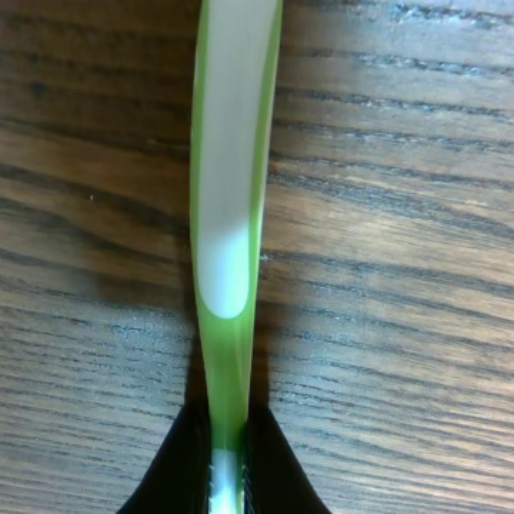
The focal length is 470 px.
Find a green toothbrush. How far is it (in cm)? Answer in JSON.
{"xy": [240, 22], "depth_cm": 5.7}
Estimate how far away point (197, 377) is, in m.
0.090
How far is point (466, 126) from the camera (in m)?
0.063
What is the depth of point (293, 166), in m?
0.067
